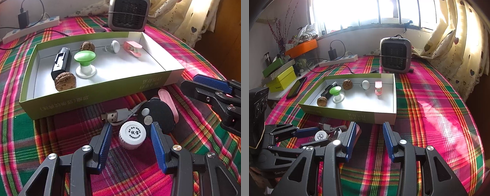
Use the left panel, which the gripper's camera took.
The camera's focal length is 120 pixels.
Operator: Tell me the distance between the camera and the white bottle at pixel x=132, y=134.
Robot: about 4.3in
Operator: Distance from camera to point x=68, y=114 minus distance to point x=163, y=185: what is it?
Robot: about 1.6in
Operator: Along the viewing direction, how far away is point x=173, y=30?
Robot: about 25.1in
Operator: Work out how far point x=165, y=92 is from the camera's viewpoint.
Robot: about 5.8in
Operator: Of the two, point x=194, y=65 and point x=114, y=139, which one is farther back?
Robot: point x=194, y=65
